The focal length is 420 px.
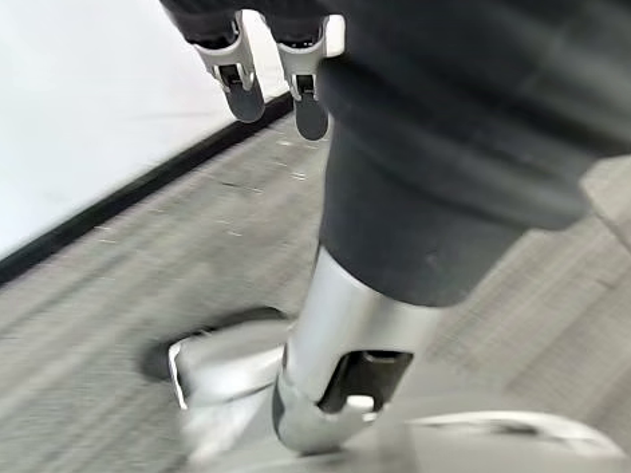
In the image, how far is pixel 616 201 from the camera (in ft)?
2.242

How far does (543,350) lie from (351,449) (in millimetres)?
597

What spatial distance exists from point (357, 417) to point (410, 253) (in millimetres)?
46

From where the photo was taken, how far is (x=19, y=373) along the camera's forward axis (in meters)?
0.538

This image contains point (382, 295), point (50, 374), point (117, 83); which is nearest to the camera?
point (382, 295)

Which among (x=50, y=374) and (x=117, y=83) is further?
(x=50, y=374)

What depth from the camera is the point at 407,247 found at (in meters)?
0.067

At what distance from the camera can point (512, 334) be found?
0.609 meters

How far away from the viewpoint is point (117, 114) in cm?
46.6

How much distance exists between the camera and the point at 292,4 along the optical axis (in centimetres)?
8.9

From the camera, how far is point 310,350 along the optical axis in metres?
0.087

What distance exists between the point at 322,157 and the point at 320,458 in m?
0.561

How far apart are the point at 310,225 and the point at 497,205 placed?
558 millimetres

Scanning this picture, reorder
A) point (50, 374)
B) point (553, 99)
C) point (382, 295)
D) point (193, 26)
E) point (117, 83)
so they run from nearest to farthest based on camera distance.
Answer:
point (553, 99)
point (382, 295)
point (193, 26)
point (117, 83)
point (50, 374)

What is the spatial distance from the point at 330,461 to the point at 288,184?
0.534 m

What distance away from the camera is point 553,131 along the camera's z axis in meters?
0.056

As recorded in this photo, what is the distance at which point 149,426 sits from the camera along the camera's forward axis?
53.5 centimetres

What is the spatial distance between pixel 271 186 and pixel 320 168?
0.081m

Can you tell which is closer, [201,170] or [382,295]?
[382,295]

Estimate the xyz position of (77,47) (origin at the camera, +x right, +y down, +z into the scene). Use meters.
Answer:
(-0.199, -0.159, 0.368)

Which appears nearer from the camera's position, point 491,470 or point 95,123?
point 491,470

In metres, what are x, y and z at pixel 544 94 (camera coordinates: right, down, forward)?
(0.029, -0.018, 0.052)

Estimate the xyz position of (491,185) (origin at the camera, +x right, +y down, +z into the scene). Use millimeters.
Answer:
(25, -7, 60)
